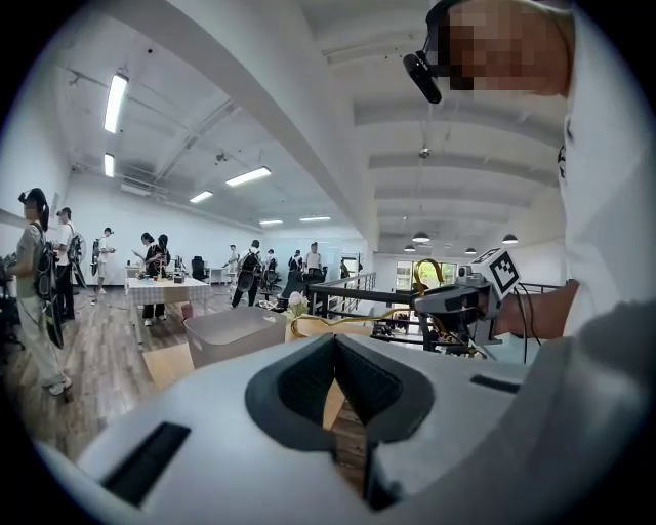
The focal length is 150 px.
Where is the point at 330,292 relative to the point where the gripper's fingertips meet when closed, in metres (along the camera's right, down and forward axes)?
(-0.002, 0.254, 1.303)

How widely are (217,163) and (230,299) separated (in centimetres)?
365.7

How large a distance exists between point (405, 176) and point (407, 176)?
0.06 meters

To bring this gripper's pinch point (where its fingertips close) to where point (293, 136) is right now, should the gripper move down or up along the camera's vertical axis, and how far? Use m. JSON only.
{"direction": "up", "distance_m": 0.966}

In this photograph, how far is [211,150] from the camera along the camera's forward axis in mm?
2542

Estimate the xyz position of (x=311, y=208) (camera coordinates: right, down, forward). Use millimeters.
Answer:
(-740, -2005, 5872)

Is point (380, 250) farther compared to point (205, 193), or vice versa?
point (380, 250)

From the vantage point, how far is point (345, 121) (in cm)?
177.1

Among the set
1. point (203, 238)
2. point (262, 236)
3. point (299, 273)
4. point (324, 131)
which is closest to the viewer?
point (324, 131)

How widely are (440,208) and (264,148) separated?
18.402ft

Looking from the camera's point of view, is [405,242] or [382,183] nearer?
[382,183]

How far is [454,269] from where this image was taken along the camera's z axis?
4.81m

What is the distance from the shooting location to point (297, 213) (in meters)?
5.92

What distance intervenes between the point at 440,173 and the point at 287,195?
464.6cm

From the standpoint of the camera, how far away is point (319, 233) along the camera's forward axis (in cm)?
570.0

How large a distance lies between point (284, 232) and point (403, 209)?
459.7 centimetres

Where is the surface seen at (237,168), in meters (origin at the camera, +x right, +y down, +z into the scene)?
(-2.448, -2.410, 3.385)

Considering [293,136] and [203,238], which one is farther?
[203,238]

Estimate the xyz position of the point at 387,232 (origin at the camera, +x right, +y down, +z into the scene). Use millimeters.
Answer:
(2178, -1032, 5562)

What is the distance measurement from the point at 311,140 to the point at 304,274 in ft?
7.28

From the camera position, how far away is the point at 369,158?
125.42 inches

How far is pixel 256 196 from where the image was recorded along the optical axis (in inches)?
198.36

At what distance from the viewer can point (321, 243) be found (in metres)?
5.57

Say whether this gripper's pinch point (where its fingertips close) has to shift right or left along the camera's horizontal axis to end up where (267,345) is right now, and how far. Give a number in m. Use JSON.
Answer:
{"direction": "left", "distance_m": 0.245}

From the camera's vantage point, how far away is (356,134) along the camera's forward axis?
90.50 inches

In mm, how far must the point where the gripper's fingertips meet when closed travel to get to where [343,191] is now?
2062

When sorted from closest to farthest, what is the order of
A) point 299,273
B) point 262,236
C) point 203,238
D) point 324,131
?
point 324,131 < point 299,273 < point 203,238 < point 262,236
